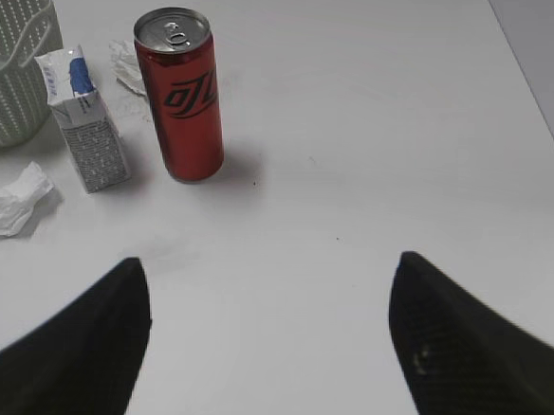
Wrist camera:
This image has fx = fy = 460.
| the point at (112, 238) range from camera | 15.6 inches |
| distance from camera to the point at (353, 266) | 14.9 inches |
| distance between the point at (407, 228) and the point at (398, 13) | 13.2 inches |
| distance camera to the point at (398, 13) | 23.4 inches |
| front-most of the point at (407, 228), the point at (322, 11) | The point at (407, 228) |
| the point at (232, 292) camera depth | 14.4 inches |
